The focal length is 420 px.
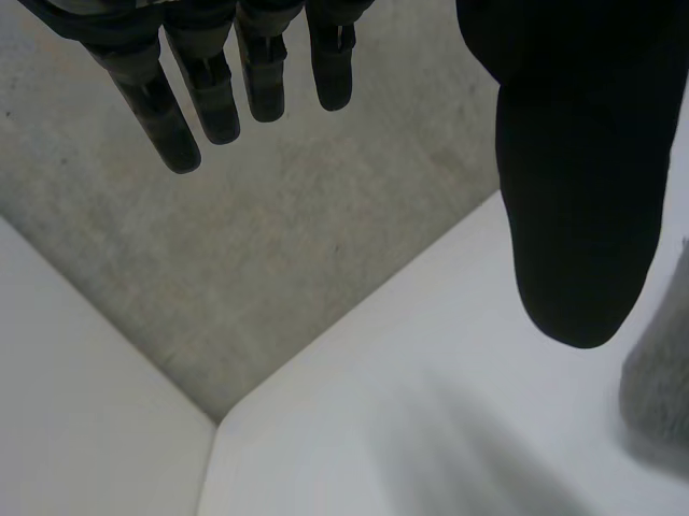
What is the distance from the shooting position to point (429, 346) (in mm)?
482

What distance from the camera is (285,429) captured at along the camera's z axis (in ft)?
1.81

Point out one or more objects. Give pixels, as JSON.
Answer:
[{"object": "towel", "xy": [662, 376]}]

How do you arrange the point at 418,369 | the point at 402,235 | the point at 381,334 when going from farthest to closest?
the point at 402,235, the point at 381,334, the point at 418,369

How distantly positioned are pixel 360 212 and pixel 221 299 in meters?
0.27

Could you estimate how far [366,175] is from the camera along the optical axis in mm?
702

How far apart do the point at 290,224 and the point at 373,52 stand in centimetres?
30.4

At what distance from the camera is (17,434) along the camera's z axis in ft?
1.30

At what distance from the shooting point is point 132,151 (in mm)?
639

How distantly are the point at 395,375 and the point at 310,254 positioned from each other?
11.71 inches

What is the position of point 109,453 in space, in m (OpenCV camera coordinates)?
(-0.268, 0.218, 0.474)

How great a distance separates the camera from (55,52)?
23.49 inches

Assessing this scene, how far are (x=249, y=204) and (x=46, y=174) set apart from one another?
299mm

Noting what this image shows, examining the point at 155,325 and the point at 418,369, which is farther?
the point at 155,325

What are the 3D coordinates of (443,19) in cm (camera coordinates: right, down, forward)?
(15.6, -38.9, 67.3)

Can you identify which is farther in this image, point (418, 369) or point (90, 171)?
point (90, 171)

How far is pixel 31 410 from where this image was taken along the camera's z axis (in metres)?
0.43

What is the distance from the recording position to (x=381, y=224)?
2.369 feet
